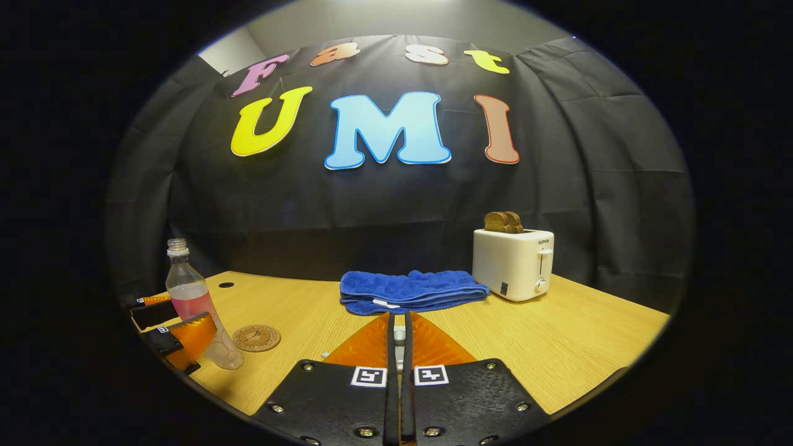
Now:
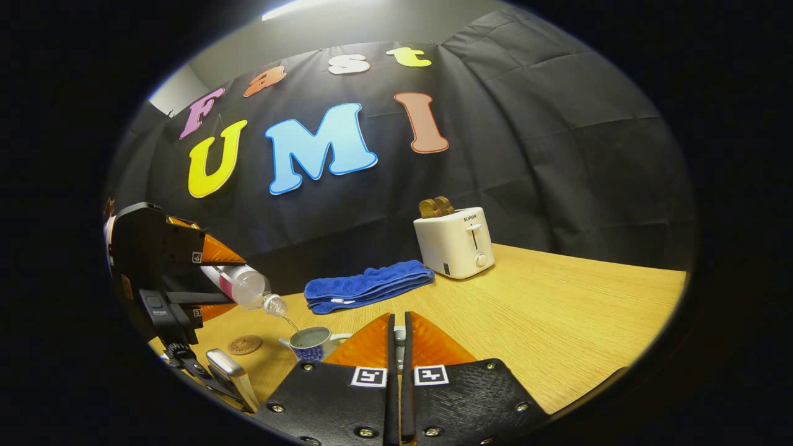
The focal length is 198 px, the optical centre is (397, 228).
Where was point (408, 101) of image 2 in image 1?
[487, 105]
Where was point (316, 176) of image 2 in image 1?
[381, 159]
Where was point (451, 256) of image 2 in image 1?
[514, 277]
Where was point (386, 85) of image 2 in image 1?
[465, 83]
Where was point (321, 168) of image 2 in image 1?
[388, 152]
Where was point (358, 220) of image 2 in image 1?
[416, 216]
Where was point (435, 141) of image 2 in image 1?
[508, 152]
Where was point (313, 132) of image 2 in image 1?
[386, 113]
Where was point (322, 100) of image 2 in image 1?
[397, 84]
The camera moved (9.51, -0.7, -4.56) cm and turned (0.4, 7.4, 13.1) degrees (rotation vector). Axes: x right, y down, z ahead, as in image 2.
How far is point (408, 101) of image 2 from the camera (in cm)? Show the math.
Match in image 1: (487, 105)
Lens distortion: too large to triangulate
Depth by eye ≈ 65.6 cm
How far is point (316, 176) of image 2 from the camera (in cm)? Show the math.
Match in image 1: (381, 159)
Lens distortion: too large to triangulate
Depth by eye ≈ 58.3 cm
